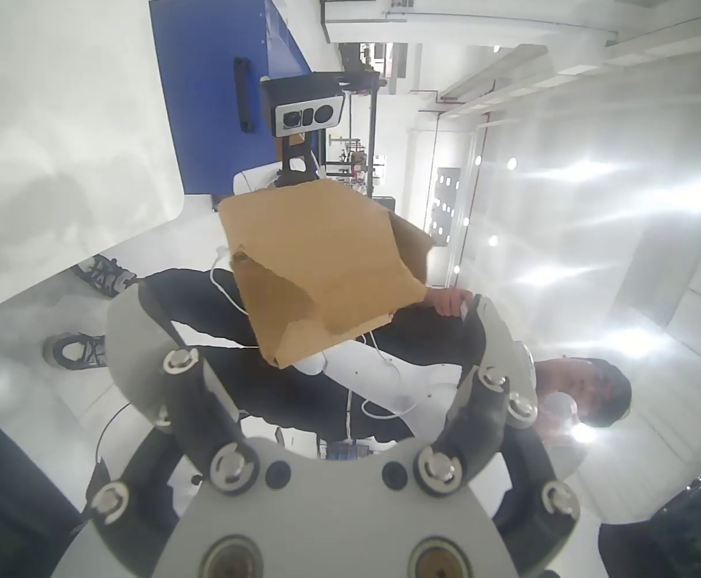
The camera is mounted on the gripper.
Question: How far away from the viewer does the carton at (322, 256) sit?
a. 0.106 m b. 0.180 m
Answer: a. 0.106 m

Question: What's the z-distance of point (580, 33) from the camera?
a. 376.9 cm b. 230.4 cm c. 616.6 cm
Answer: a. 376.9 cm

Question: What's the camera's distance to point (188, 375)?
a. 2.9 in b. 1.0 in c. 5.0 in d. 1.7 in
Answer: a. 2.9 in

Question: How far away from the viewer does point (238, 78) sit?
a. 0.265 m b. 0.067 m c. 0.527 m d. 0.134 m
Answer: c. 0.527 m

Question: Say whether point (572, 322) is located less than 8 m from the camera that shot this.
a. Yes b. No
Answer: a. Yes

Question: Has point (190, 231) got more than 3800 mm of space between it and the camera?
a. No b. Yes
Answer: a. No

